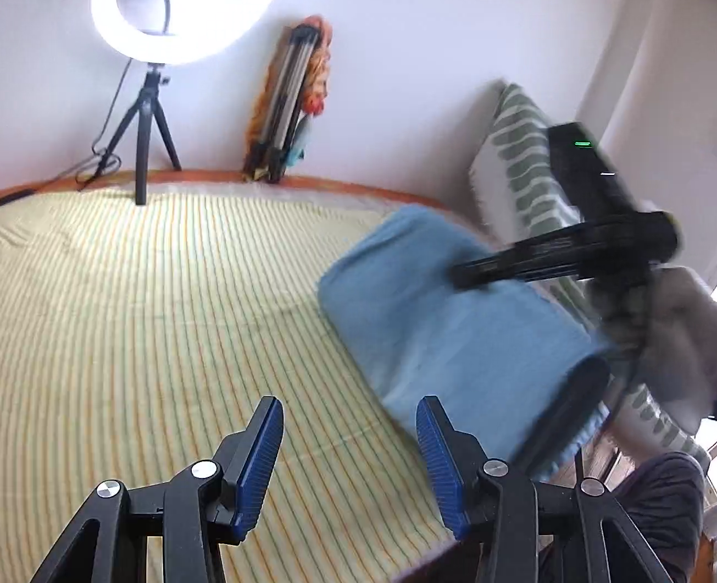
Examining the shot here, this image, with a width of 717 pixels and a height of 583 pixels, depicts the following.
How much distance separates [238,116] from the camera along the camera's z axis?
0.473 metres

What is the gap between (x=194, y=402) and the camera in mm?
230

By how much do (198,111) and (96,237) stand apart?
24.8 cm

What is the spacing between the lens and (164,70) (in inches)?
13.79

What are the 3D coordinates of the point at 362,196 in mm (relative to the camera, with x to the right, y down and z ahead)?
(8, -190, 672)

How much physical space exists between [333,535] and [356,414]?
10.9 centimetres

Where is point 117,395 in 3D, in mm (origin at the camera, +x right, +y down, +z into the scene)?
(-182, 76, 204)

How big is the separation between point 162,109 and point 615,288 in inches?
21.02

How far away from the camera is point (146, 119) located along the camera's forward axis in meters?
0.318

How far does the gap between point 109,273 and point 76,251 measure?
0.062 meters

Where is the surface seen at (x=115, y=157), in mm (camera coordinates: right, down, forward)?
(-374, -215, 404)

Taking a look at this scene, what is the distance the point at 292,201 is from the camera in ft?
1.759

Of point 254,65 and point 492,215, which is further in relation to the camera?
point 492,215

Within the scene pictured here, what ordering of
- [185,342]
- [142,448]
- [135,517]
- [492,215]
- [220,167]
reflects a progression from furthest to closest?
[492,215] → [220,167] → [185,342] → [142,448] → [135,517]

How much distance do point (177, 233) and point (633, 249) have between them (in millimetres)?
429

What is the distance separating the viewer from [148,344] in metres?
0.250

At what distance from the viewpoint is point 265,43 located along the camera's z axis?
1.321 feet

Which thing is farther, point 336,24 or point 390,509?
point 336,24

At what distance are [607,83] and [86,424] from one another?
4.916 feet

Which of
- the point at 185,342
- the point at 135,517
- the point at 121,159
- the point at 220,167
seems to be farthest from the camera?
the point at 220,167

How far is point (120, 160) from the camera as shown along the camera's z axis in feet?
1.354

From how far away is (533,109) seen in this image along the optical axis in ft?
2.301

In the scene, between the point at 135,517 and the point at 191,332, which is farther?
the point at 191,332
